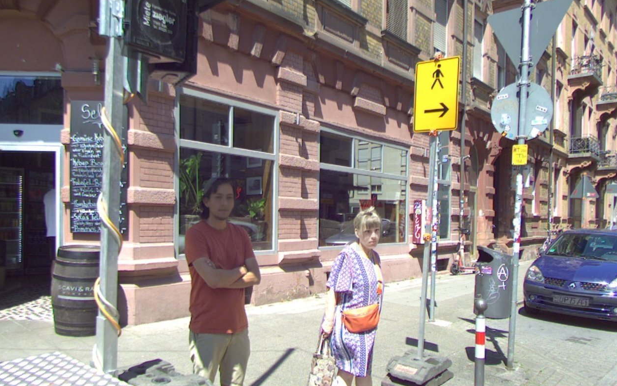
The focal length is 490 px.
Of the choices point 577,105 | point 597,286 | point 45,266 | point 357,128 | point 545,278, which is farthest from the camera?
point 577,105

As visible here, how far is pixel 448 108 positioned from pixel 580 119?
22.7 meters

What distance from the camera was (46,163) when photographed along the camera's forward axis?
617 cm

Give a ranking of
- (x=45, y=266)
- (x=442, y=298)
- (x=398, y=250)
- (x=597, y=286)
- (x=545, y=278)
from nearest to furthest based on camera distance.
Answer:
1. (x=45, y=266)
2. (x=597, y=286)
3. (x=545, y=278)
4. (x=442, y=298)
5. (x=398, y=250)

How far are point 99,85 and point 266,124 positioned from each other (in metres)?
6.01

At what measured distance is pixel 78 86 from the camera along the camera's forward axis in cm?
194

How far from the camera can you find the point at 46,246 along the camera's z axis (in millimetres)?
5346

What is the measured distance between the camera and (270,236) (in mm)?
7952

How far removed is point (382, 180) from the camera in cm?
1246

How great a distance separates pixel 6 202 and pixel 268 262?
5.33 m

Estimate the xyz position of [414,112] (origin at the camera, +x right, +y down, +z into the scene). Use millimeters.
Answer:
(949, -691, 4531)

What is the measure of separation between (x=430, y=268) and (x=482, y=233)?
164 inches

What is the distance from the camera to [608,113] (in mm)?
28702

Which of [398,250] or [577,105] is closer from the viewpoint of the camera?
[398,250]

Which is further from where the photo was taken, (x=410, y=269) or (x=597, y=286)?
(x=410, y=269)

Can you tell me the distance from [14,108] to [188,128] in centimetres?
428

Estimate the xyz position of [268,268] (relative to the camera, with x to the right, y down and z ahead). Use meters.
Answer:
(-0.65, 1.16, 7.81)

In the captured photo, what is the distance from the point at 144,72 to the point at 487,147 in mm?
14637

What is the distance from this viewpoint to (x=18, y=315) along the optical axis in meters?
5.97

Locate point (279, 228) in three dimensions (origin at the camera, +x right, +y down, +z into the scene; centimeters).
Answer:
(-50, 57, 811)

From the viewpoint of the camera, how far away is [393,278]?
10.8 m

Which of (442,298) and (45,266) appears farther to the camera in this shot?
(442,298)

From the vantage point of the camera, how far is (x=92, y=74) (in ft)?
6.51
